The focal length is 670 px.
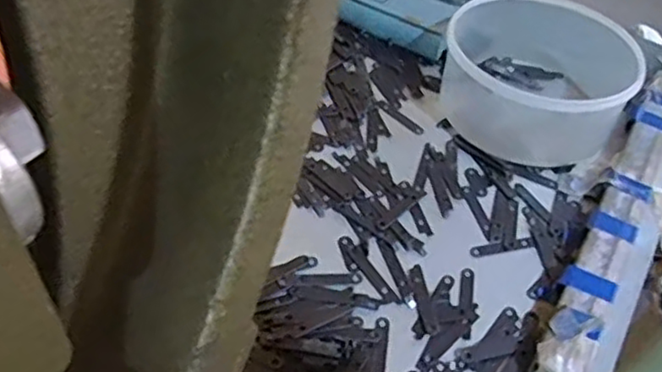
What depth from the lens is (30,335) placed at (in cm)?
9.0

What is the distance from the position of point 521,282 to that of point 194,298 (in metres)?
0.342

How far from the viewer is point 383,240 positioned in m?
0.454

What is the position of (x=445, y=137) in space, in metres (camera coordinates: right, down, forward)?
(0.091, -0.039, 0.532)

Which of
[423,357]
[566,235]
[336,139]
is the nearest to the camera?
[423,357]

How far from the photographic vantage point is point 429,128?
0.540m

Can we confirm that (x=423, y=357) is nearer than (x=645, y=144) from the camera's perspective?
Yes

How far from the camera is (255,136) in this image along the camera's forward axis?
12.3cm

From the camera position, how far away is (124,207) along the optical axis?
135 mm

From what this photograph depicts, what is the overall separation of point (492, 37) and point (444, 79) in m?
0.107

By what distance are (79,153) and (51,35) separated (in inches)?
0.94

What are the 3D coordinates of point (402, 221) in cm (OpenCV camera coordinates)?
(5.0, 2.5, 46.7)

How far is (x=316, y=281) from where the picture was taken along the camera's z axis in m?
0.429

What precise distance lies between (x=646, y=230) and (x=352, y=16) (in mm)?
314

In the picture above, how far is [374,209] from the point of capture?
47.2cm

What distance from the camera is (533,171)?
1.670ft

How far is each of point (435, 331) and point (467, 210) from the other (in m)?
0.107

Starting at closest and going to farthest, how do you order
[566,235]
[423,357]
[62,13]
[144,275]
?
[62,13] → [144,275] → [423,357] → [566,235]

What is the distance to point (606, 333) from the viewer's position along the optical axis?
400mm

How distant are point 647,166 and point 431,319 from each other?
0.212m

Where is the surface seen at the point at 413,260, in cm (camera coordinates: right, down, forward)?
(5.5, 5.0, 44.5)

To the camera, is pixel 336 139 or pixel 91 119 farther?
pixel 336 139

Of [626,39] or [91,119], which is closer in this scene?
[91,119]
